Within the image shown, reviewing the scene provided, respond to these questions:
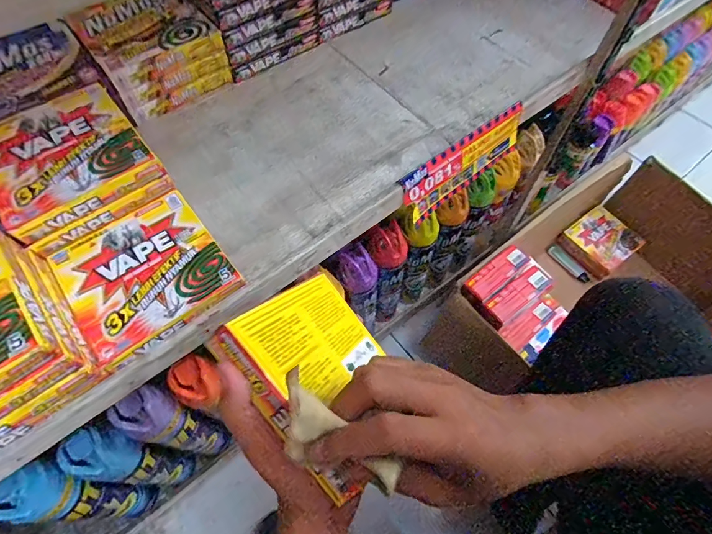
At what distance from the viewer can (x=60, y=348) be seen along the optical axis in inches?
11.72

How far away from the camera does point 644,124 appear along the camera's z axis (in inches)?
41.96

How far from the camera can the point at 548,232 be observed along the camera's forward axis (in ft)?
3.121

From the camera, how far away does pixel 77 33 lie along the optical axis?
48.0 cm

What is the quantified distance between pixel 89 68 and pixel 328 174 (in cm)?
28.0

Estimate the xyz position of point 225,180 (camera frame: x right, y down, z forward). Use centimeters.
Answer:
(-15.0, -9.9, 46.8)

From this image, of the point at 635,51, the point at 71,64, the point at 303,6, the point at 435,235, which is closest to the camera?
the point at 71,64

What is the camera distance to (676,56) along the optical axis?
1.010m

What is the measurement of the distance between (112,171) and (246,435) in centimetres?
28.1

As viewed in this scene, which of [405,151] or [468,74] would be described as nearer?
[405,151]

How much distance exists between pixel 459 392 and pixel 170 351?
0.265m

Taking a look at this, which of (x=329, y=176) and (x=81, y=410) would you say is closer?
(x=81, y=410)

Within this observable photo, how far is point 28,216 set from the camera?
35.8 cm

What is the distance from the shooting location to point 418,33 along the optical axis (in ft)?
2.018

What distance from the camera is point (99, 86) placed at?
0.438 meters

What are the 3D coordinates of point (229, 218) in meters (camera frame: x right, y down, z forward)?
(-0.136, -0.052, 0.441)

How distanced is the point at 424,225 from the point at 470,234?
17.7cm

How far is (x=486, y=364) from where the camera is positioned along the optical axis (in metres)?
0.662

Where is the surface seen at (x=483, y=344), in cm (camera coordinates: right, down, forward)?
(21.5, 13.1, 66.6)

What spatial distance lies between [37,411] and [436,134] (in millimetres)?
472

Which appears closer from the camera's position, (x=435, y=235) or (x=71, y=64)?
(x=71, y=64)

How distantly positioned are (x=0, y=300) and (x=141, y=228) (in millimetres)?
134

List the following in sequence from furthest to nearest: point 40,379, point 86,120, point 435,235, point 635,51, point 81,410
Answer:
point 635,51, point 435,235, point 86,120, point 81,410, point 40,379
